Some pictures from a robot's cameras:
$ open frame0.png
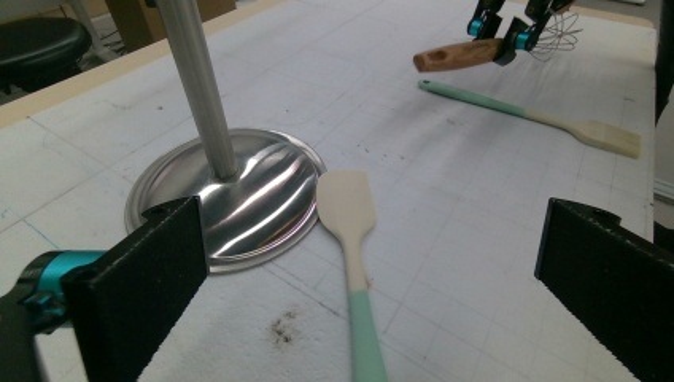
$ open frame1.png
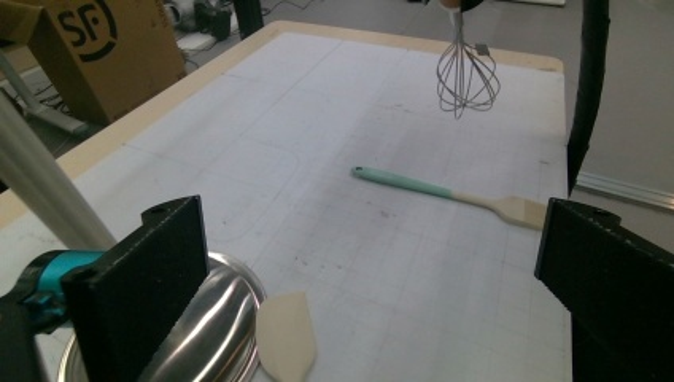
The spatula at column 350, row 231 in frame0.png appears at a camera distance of 24 centimetres.
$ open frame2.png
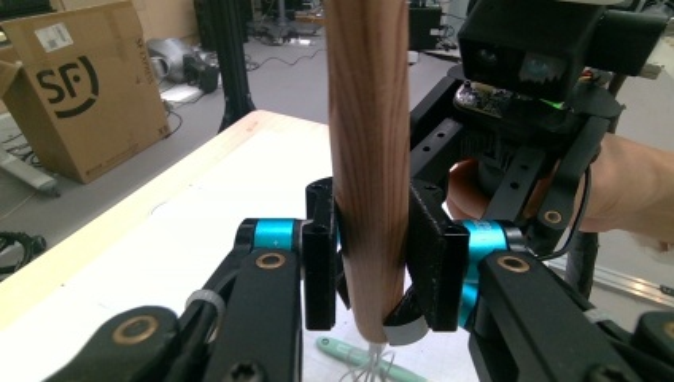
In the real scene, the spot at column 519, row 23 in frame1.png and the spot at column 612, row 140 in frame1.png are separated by 129 centimetres, point to point.
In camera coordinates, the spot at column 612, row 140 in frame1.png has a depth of 139 centimetres.
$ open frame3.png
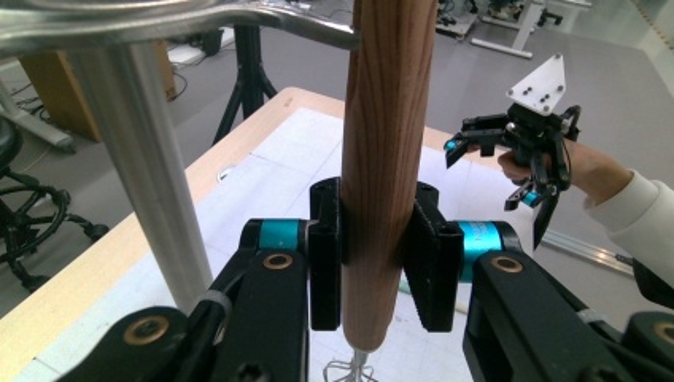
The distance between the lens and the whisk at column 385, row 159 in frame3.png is 8 centimetres.
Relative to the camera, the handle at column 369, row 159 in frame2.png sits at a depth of 7 centimetres.
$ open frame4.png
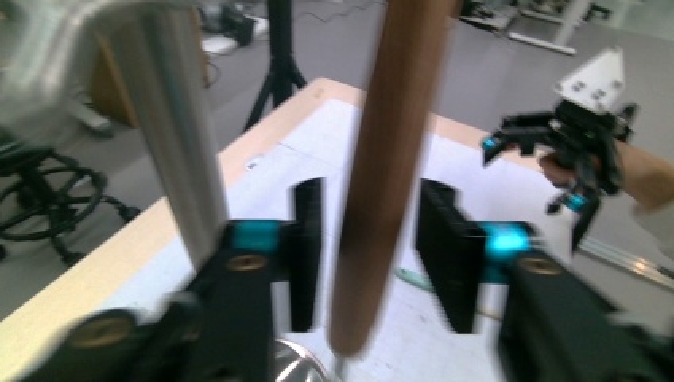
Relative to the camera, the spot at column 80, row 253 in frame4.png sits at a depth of 111 centimetres.
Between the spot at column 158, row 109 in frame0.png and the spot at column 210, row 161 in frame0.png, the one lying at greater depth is the spot at column 158, row 109 in frame0.png.
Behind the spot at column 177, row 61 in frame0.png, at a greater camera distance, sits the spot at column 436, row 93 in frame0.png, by 17 centimetres.
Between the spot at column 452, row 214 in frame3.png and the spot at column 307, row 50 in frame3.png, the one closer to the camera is the spot at column 452, row 214 in frame3.png.
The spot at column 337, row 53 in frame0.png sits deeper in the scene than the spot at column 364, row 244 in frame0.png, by 19 centimetres.
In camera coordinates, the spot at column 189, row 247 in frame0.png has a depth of 9 centimetres.
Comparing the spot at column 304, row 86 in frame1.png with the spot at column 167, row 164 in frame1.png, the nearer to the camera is the spot at column 167, row 164 in frame1.png.
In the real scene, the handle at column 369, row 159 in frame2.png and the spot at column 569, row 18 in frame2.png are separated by 9 centimetres, point to point.
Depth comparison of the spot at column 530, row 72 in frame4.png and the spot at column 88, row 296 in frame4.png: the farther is the spot at column 530, row 72 in frame4.png.
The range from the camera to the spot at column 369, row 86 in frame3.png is 7 centimetres.
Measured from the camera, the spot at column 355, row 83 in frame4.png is 204 centimetres away.
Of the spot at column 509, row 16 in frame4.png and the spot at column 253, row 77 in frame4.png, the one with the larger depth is the spot at column 509, row 16 in frame4.png.
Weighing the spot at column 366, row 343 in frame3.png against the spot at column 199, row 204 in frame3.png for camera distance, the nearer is the spot at column 366, row 343 in frame3.png.
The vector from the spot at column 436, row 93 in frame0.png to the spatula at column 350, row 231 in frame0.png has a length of 20 centimetres.
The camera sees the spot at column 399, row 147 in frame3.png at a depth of 8 centimetres.
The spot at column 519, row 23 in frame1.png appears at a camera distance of 229 centimetres.
